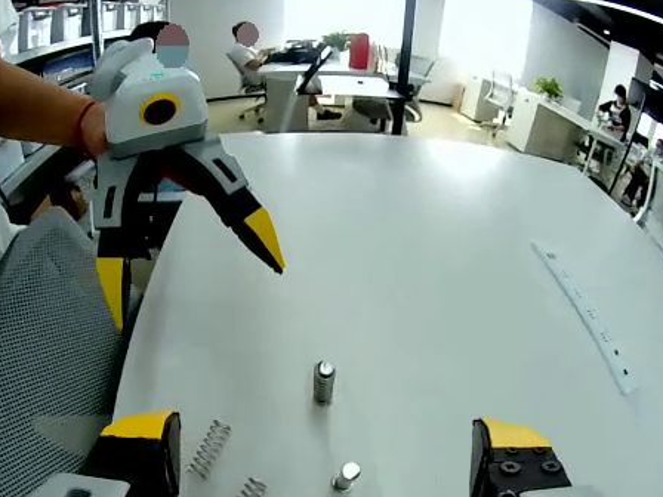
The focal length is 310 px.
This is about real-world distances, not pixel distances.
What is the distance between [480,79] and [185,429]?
4.733 m

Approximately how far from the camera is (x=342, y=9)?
3196 millimetres

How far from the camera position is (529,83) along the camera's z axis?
12.354 feet

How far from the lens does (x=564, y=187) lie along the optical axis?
68.5 cm

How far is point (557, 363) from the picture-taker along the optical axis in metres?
0.278

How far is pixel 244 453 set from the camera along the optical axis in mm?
201

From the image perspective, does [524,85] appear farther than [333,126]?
Yes

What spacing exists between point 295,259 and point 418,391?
8.24 inches

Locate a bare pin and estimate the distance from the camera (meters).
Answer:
(345, 475), 0.151 meters

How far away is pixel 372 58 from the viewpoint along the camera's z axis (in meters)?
1.978

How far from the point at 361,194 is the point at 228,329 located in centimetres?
31.5

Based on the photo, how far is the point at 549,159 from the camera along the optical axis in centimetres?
319.5

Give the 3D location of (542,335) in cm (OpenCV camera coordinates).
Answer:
(25.8, 9.9, 30.9)

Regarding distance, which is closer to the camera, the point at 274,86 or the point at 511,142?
the point at 274,86

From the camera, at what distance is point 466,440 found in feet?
0.714

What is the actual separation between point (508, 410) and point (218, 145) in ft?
1.155

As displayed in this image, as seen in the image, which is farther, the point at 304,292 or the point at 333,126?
the point at 333,126

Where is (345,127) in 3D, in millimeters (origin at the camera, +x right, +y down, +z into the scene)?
(134, -1090, 2689)
